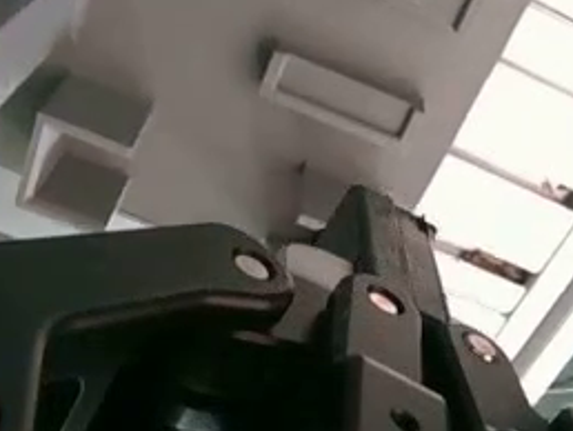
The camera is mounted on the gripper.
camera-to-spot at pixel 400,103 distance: 0.315m
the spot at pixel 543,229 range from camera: 0.353m
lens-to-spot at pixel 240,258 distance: 0.118m
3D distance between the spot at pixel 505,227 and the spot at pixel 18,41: 0.200m
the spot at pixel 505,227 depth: 0.353m
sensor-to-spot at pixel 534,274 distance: 0.365m
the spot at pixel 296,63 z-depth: 0.309m
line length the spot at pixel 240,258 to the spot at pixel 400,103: 0.207m
